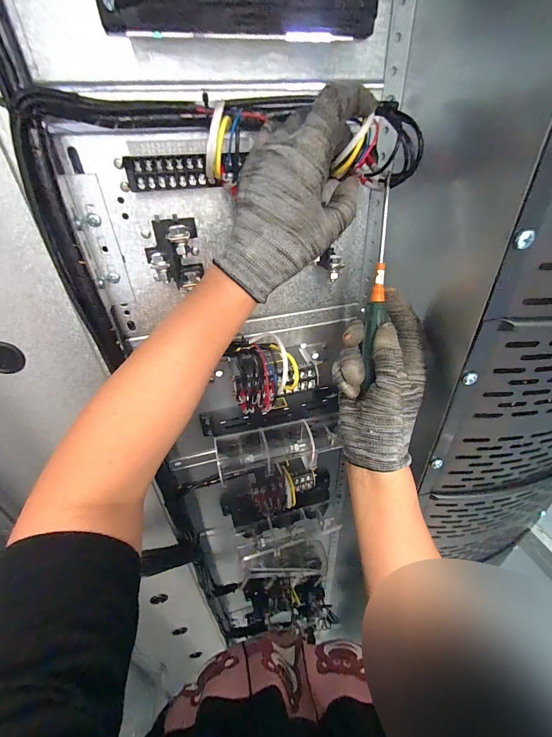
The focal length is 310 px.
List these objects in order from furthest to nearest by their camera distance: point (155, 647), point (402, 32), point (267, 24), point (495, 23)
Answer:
point (155, 647)
point (402, 32)
point (495, 23)
point (267, 24)

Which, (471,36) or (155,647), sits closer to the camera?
(471,36)

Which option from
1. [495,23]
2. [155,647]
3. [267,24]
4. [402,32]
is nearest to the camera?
[267,24]

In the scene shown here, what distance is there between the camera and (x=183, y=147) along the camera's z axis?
255 millimetres

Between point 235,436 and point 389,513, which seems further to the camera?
point 235,436

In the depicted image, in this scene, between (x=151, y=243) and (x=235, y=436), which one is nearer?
(x=151, y=243)

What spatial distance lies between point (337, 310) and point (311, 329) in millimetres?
40

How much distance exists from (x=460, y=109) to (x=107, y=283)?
0.346 metres

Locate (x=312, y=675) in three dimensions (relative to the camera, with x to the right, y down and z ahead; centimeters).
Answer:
(2.9, 24.1, 24.2)

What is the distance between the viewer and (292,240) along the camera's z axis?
22.9 cm

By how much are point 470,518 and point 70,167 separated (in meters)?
0.518

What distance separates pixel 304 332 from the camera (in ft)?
1.272

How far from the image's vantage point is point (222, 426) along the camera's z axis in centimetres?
39.2

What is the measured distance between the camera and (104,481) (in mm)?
231

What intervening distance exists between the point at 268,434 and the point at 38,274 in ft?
0.945

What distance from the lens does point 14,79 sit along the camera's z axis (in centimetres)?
19.3

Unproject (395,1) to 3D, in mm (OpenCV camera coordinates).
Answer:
(94, -288, 242)

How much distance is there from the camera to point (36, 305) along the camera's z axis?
288 millimetres

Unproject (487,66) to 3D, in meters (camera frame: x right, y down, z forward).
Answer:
(0.164, -0.235, 0.240)

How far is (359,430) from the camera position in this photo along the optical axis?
281mm

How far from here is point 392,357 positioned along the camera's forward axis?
26.6cm

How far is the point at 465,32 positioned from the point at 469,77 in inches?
1.12

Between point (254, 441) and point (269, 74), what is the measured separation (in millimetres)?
358
